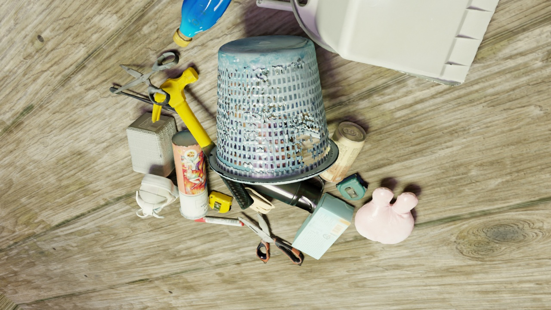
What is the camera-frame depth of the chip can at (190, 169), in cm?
91.4
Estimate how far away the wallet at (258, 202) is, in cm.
91.4
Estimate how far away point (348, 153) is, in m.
0.723
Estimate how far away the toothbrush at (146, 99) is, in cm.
85.8
